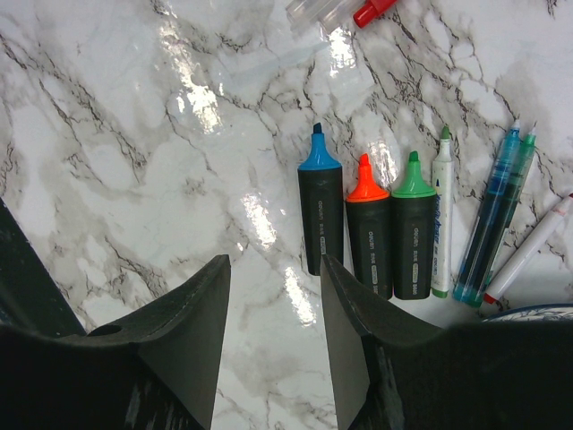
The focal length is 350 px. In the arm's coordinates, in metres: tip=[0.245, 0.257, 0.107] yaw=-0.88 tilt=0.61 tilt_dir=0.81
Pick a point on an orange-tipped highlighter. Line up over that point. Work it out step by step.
Orange-tipped highlighter: at (369, 201)
Going straight down, the gripper lands at: (291, 210)
Gap right in the image ≈ 0.049 m
Gap up in the image ≈ 0.010 m
Image right, in the arm's axes = (cos(yaw), sin(yaw)) = (cos(-0.88), sin(-0.88)) = (0.637, -0.771)
Image up, in the arm's axes = (-sin(yaw), cos(yaw)) = (0.771, 0.637)
Move = gap right * image right + gap up * image up = 0.049 * (0.637, -0.771) + 0.010 * (0.771, 0.637) = (0.039, -0.031) m
Target = tip + move = (0.245, 0.257) + (0.039, -0.031) = (0.284, 0.226) m
Length of the move = sqrt(0.039^2 + (-0.031)^2) = 0.050 m
Already lined up (within 0.02 m)? 0.050 >= 0.02, so no
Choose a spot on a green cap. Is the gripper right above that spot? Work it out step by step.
Green cap: at (413, 188)
Going straight down, the gripper lands at: (291, 210)
Gap right in the image ≈ 0.075 m
Gap up in the image ≈ 0.018 m
Image right, in the arm's axes = (cos(yaw), sin(yaw)) = (cos(-0.88), sin(-0.88)) = (0.637, -0.771)
Image up, in the arm's axes = (-sin(yaw), cos(yaw)) = (0.771, 0.637)
Move = gap right * image right + gap up * image up = 0.075 * (0.637, -0.771) + 0.018 * (0.771, 0.637) = (0.062, -0.046) m
Target = tip + move = (0.245, 0.257) + (0.062, -0.046) = (0.307, 0.211) m
Length of the move = sqrt(0.062^2 + (-0.046)^2) = 0.077 m
Lined up (within 0.02 m)? 0.077 >= 0.02, so no
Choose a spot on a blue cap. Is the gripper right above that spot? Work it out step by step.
Blue cap: at (319, 160)
Going straight down, the gripper lands at: (291, 210)
Gap right in the image ≈ 0.019 m
Gap up in the image ≈ 0.035 m
Image right, in the arm's axes = (cos(yaw), sin(yaw)) = (cos(-0.88), sin(-0.88)) = (0.637, -0.771)
Image up, in the arm's axes = (-sin(yaw), cos(yaw)) = (0.771, 0.637)
Move = gap right * image right + gap up * image up = 0.019 * (0.637, -0.771) + 0.035 * (0.771, 0.637) = (0.039, 0.008) m
Target = tip + move = (0.245, 0.257) + (0.039, 0.008) = (0.284, 0.265) m
Length of the move = sqrt(0.039^2 + 0.008^2) = 0.040 m
Lined up (within 0.02 m)? 0.040 >= 0.02, so no
